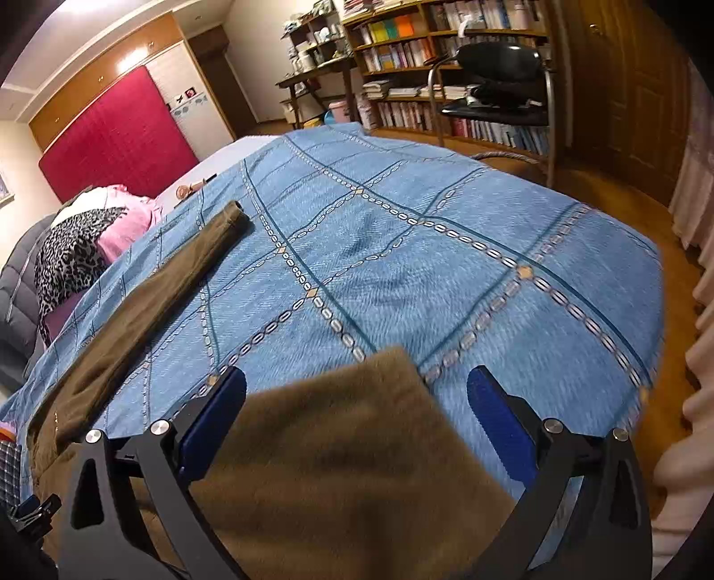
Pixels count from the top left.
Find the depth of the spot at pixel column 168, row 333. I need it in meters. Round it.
approximately 0.32m

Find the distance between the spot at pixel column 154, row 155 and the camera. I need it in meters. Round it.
approximately 2.35m

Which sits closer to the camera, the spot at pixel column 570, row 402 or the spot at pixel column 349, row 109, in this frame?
the spot at pixel column 570, row 402

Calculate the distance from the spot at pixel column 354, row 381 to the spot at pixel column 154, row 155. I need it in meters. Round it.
approximately 3.69m

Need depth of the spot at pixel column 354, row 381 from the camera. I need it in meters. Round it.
approximately 0.16m

